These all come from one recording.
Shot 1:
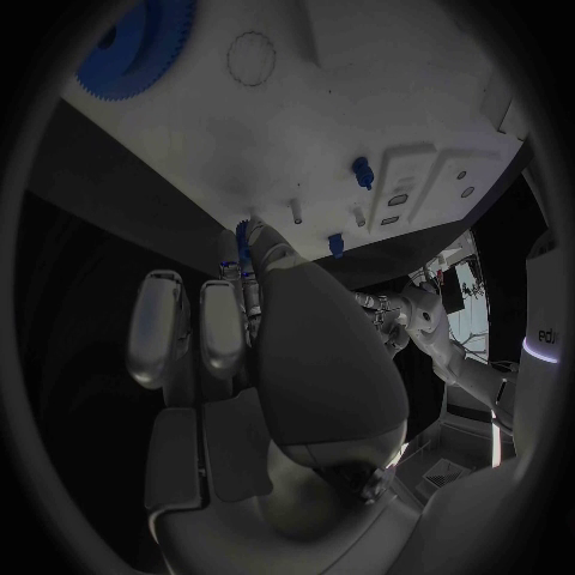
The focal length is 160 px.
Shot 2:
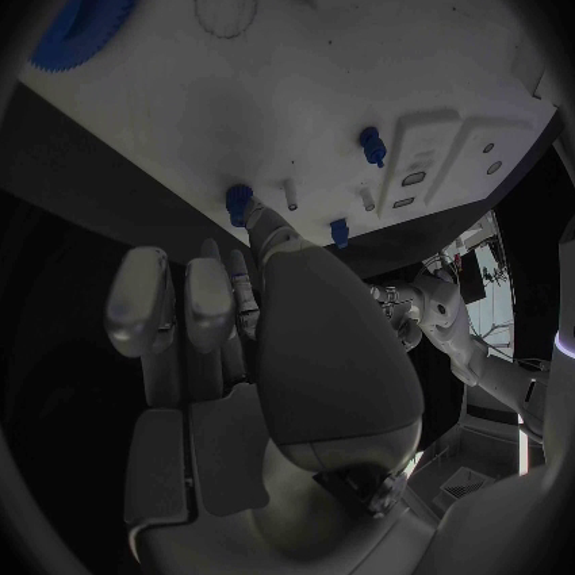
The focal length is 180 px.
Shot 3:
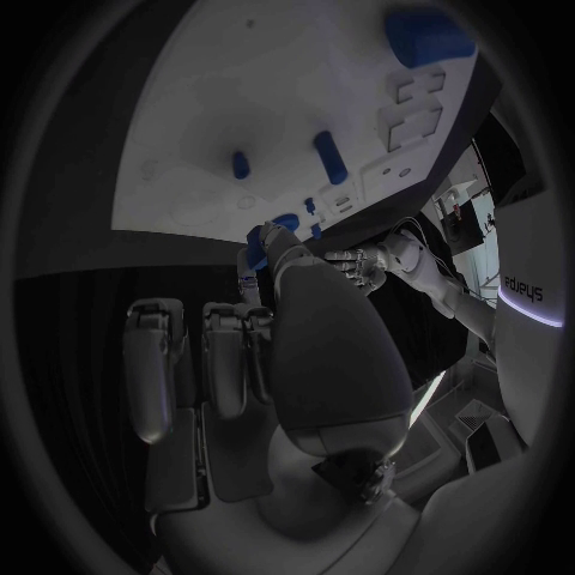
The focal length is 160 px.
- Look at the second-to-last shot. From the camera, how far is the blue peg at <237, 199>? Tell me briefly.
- Looks like 12.1 cm.
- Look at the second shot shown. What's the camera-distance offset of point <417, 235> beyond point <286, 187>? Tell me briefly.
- Point <417, 235> sits 16.7 cm further back.
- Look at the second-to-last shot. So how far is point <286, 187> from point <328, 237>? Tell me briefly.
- Around 12.4 cm, point to point.
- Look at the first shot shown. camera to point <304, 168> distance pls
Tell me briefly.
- It's roughly 11.3 cm from the lens.
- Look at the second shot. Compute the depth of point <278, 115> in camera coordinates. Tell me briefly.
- 8.0 cm or so.
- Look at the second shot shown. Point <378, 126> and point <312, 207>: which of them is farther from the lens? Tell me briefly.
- Point <312, 207> is further away.
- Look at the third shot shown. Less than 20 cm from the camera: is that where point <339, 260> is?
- No
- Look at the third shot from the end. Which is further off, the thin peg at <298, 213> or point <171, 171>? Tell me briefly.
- It's the thin peg at <298, 213>.
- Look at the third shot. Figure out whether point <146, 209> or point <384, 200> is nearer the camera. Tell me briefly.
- Point <146, 209>, I think.
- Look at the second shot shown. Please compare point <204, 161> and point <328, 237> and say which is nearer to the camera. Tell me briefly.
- Should be point <204, 161>.
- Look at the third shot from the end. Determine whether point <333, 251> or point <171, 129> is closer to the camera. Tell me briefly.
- Point <171, 129> is the nearer one.
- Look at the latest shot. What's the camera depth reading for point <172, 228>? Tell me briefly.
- I'd say 17.3 cm.
